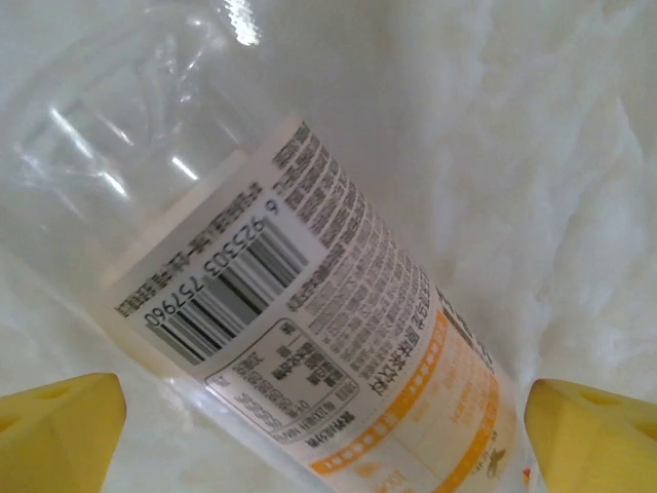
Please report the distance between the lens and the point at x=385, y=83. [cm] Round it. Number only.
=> 11
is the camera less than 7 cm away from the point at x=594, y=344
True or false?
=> False.
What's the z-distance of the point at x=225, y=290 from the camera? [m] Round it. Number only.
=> 0.06
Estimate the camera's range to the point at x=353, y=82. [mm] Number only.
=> 105
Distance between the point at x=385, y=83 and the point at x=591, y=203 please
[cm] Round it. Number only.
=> 8
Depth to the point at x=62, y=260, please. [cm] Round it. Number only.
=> 11
